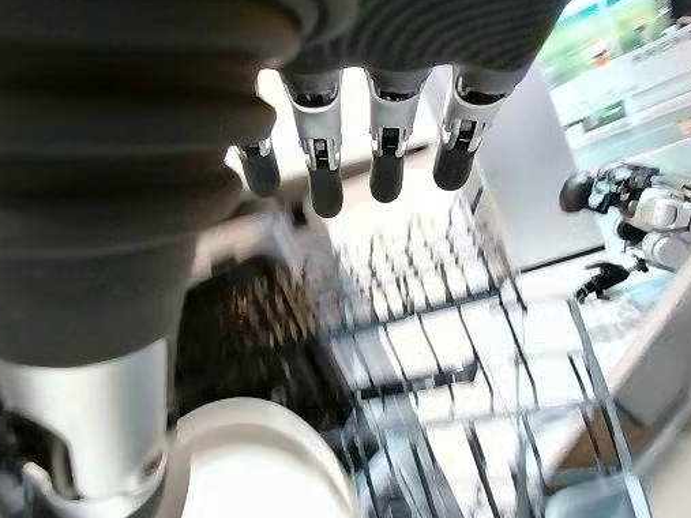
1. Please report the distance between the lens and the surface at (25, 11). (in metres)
0.04
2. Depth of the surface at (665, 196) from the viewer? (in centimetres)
119
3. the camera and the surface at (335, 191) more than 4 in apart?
yes
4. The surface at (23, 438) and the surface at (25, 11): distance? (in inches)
2
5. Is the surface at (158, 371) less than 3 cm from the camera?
no
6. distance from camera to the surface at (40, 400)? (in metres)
0.06
